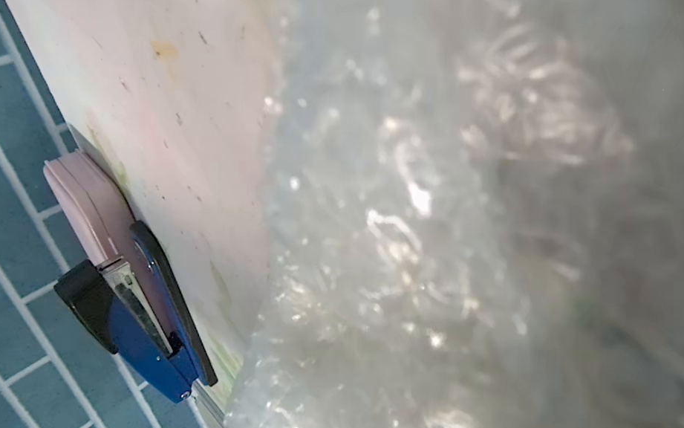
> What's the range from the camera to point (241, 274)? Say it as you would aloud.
ten inches
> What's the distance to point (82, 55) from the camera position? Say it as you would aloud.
twelve inches
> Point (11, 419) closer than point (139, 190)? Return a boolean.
false
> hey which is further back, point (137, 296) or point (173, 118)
point (137, 296)
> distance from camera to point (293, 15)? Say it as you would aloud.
five inches
